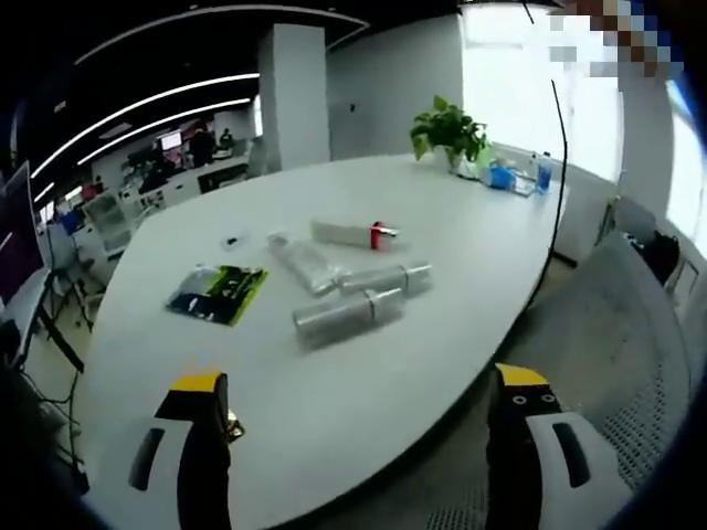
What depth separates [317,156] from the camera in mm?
2916

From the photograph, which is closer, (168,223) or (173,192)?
(168,223)

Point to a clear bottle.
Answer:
(345, 315)

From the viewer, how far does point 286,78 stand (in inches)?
83.37

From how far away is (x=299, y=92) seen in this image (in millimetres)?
2310

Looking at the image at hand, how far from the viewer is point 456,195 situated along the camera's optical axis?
66.0 cm

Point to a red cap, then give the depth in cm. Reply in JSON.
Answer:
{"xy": [377, 236], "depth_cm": 37.4}

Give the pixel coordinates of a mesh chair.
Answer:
(619, 364)

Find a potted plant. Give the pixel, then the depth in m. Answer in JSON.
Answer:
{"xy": [447, 130], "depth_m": 0.873}

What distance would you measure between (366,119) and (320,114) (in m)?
0.621

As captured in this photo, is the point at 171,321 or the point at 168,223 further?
the point at 168,223

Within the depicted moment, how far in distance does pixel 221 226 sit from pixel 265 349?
0.423m

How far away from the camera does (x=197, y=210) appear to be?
0.677 meters

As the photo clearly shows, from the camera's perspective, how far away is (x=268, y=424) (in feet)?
0.510

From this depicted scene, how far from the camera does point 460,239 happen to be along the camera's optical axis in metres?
0.419

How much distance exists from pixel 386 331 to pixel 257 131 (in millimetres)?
5159

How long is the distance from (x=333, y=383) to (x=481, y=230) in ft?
1.410

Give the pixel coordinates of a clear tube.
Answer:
(304, 263)

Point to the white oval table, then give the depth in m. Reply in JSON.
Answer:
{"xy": [464, 254], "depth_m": 0.373}

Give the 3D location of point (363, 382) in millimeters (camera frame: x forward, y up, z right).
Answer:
(194, -106, 6)

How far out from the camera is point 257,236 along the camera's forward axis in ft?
1.472

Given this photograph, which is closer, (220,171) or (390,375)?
(390,375)

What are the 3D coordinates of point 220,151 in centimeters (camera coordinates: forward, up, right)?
(336.1, 206.5, -249.2)
